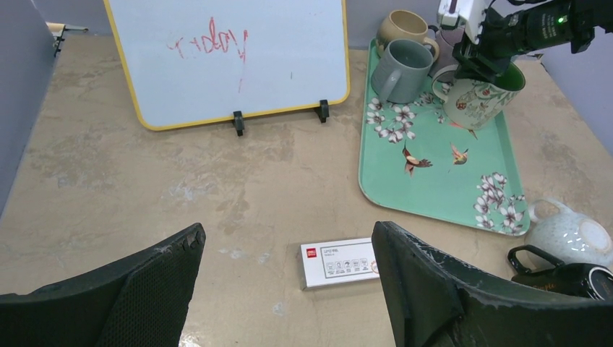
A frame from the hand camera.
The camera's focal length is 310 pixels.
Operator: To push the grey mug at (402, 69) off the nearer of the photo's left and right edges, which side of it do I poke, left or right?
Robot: left
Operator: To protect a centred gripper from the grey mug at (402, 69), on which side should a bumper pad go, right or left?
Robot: right
